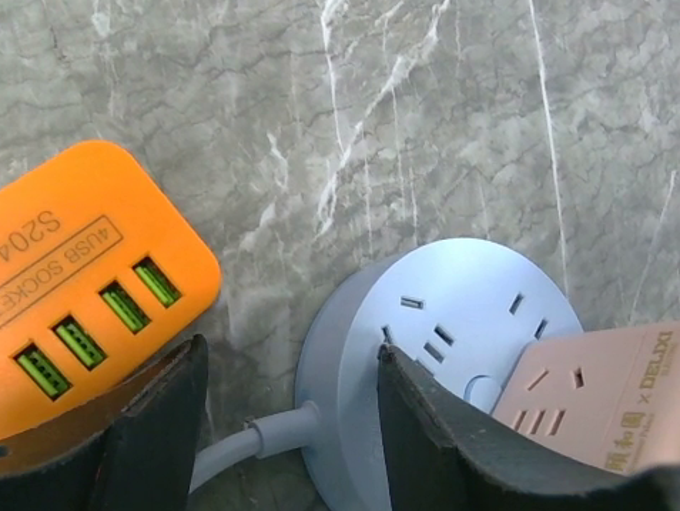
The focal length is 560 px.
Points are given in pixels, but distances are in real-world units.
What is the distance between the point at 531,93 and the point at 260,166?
0.13m

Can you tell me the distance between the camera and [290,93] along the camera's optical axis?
193 mm

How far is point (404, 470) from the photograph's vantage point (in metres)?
0.11

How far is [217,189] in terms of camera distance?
0.17 meters

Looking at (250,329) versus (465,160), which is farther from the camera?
(465,160)

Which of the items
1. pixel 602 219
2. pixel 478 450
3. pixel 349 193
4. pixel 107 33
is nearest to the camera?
pixel 478 450

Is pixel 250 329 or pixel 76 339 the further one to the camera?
pixel 250 329

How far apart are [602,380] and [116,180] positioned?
0.13m

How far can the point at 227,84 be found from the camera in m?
0.18

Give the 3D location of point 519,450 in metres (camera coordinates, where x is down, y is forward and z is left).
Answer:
(0.028, 0.080, -0.026)

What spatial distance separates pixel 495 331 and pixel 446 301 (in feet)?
0.06

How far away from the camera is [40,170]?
0.12m

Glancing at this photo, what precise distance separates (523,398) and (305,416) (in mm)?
61

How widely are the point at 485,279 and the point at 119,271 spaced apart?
109 millimetres

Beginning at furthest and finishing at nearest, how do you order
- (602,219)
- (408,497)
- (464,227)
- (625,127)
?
1. (625,127)
2. (602,219)
3. (464,227)
4. (408,497)

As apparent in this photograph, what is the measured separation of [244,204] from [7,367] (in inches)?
3.36

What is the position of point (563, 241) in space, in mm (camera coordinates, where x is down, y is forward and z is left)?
(-5, 239, -94)

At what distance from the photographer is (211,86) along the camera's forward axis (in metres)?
0.18

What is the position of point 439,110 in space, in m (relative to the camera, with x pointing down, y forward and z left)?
(-0.056, 0.222, -0.038)

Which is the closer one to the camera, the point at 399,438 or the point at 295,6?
the point at 399,438

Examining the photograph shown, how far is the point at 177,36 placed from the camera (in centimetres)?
17.8

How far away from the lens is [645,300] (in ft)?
0.84

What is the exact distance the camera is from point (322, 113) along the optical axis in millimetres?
197
